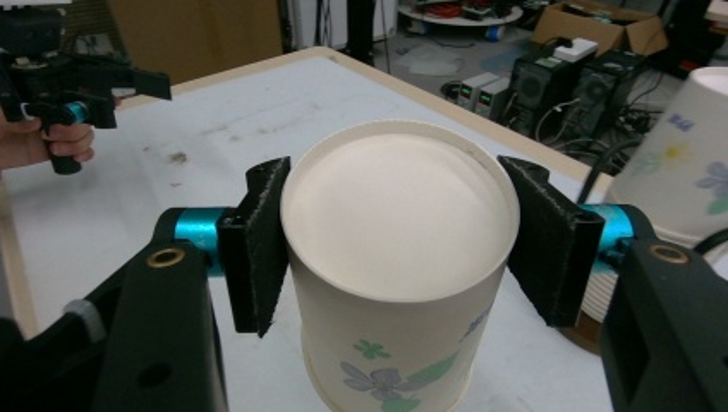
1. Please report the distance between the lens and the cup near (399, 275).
I'd estimate 77 millimetres.
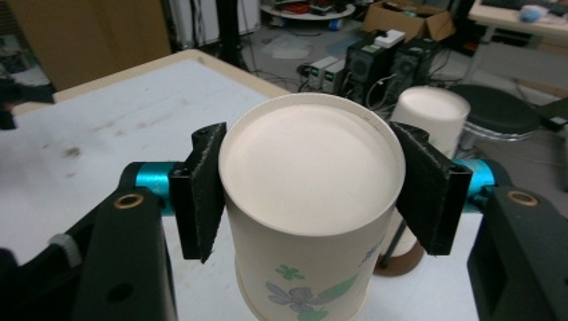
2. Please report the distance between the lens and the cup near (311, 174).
I'd estimate 87 millimetres.
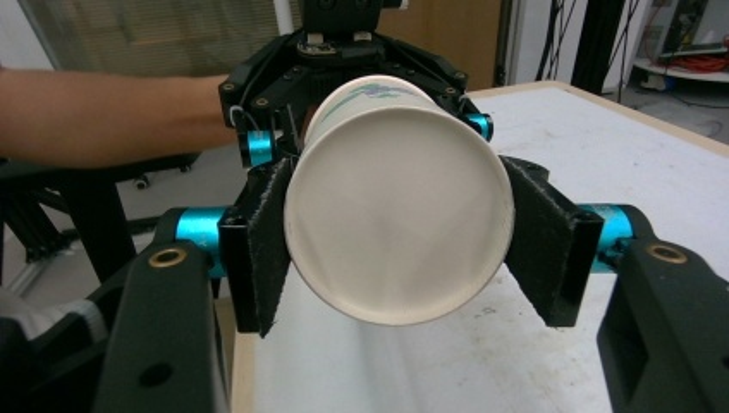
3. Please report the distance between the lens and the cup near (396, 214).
I'd estimate 85 millimetres.
